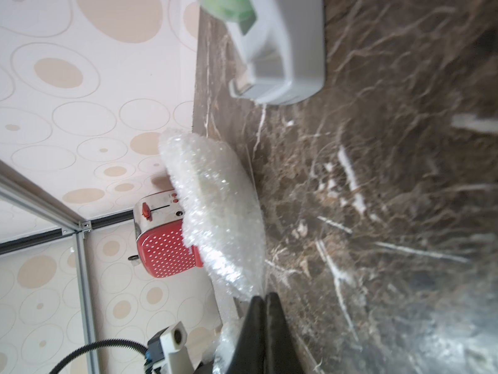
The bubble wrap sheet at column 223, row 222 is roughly 8.1 centimetres across.
